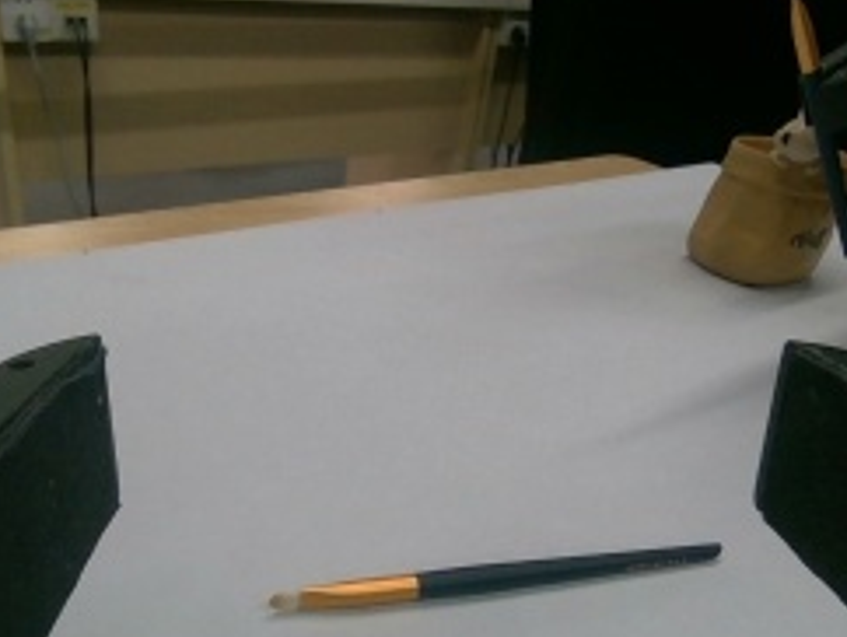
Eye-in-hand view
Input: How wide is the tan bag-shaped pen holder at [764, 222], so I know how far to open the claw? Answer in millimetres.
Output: 77 mm
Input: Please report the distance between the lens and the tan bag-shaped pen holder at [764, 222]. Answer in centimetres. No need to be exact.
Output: 45 cm
